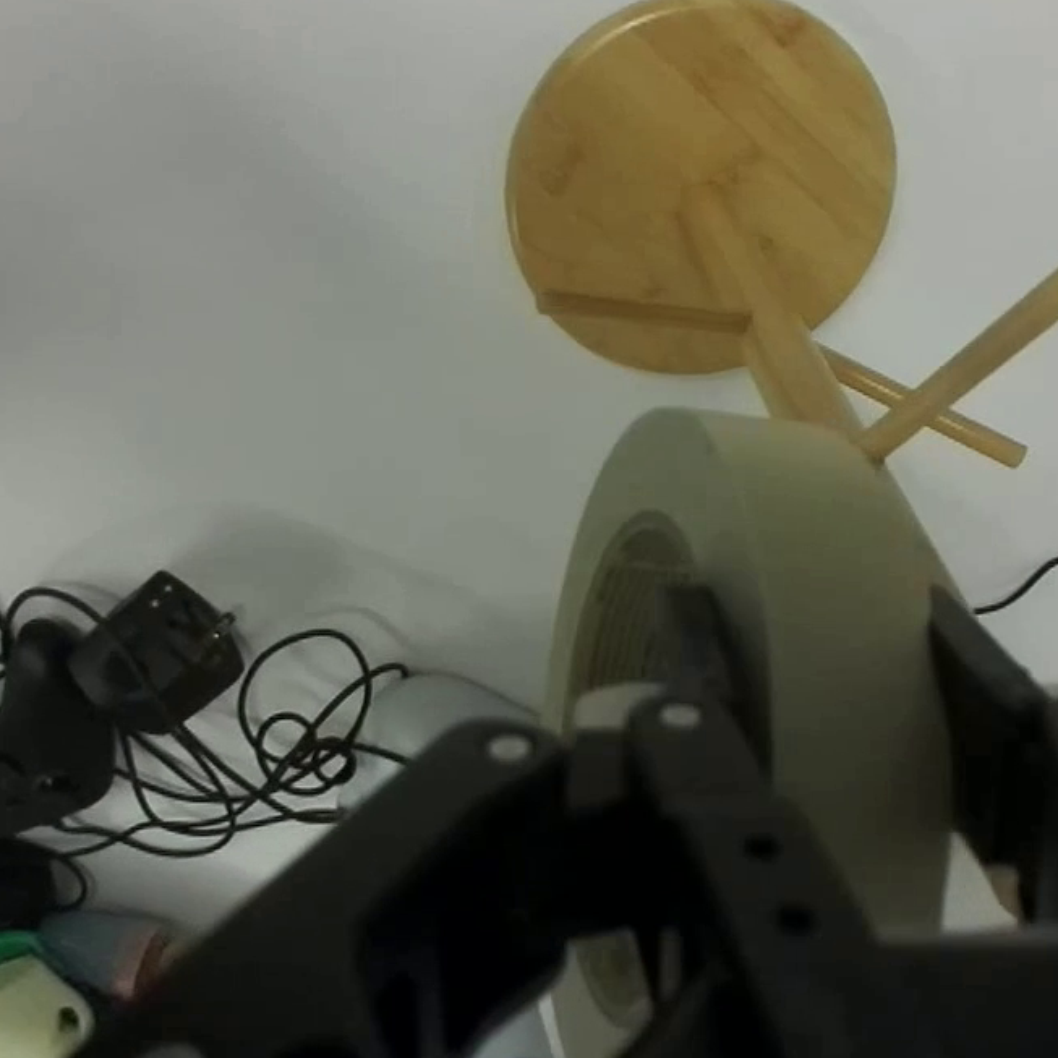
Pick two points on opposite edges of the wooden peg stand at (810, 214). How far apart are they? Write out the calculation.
Real size ≈ 13.3 cm
Edge pixels: (729, 369), (877, 87)
Size in pixels = √((877 - 729)² + (369 - 87)²) = 318 px
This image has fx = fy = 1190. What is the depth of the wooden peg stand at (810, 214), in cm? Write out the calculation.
Distance from the camera = focal length · real size / size in pixels = 1190 · 13.3 / 318 = 49.8 cm
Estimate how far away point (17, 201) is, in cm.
47.4
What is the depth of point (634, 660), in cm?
24.0
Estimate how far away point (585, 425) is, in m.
0.56
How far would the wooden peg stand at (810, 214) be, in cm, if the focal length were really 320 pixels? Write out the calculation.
Distance from the camera = focal length · real size / size in pixels = 320 · 13.3 / 318 = 13.4 cm
